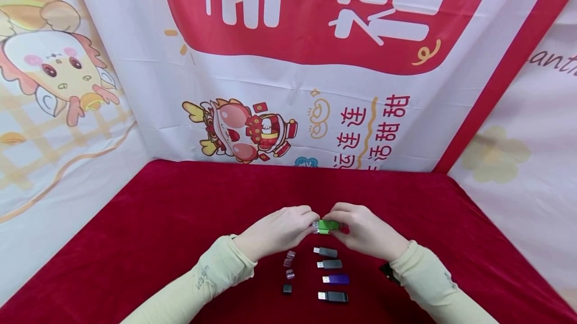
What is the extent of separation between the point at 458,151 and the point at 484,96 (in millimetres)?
200

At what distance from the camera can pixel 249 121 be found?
62.7cm

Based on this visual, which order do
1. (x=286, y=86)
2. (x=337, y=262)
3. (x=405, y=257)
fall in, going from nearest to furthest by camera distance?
1. (x=405, y=257)
2. (x=337, y=262)
3. (x=286, y=86)

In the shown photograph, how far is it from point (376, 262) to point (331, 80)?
1.600 feet

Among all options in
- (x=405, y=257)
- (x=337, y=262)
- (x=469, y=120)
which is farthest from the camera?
(x=469, y=120)

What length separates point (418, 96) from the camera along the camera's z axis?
56.5cm

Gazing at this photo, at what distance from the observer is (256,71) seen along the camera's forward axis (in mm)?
543

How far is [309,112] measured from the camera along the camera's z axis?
2.064 feet

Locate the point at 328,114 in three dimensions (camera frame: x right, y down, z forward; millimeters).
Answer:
(105, -153, 632)

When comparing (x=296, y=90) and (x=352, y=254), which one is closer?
(x=352, y=254)

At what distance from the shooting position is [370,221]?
340 mm

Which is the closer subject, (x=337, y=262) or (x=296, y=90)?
(x=337, y=262)

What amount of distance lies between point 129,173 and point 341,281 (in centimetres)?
67.0

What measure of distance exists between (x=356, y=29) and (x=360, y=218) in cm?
46.5

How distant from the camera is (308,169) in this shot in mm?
733

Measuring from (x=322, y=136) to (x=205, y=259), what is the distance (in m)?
0.49

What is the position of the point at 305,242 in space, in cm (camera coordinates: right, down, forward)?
(2.9, 20.5, 49.4)

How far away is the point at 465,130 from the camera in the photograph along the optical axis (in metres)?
0.67

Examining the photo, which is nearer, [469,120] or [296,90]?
[296,90]

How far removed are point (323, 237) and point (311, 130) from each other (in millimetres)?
347

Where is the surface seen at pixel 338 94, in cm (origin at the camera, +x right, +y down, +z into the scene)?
(12.3, -20.3, 58.9)

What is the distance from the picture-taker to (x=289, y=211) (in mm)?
355

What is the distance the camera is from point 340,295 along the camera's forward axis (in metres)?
0.40
